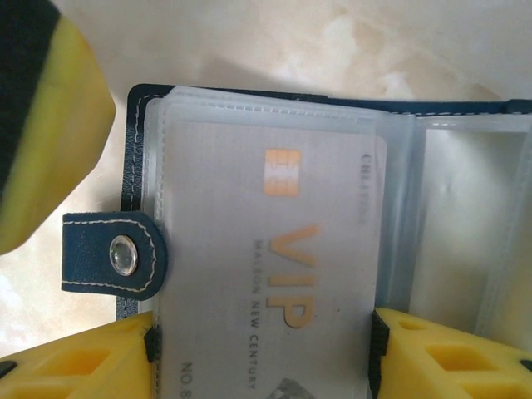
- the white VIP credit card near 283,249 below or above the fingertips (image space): above
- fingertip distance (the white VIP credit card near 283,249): 1 inch
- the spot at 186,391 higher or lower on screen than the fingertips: lower
